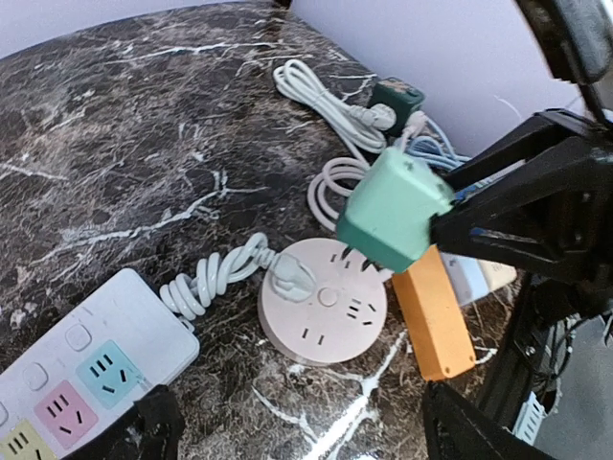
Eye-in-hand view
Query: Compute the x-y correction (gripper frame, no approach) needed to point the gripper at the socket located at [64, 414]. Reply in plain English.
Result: To center the socket located at [64, 414] on the tool axis, the gripper moves 14.5 centimetres left and 7.3 centimetres down.
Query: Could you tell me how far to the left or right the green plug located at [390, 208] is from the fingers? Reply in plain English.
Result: I need to move sideways to line up with the green plug located at [390, 208], and the move is 3.5 centimetres right.
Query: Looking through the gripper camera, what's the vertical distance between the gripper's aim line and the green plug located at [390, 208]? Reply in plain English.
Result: Seen from the wrist camera, the green plug located at [390, 208] sits off the gripper axis vertically, at 4.2 centimetres up.
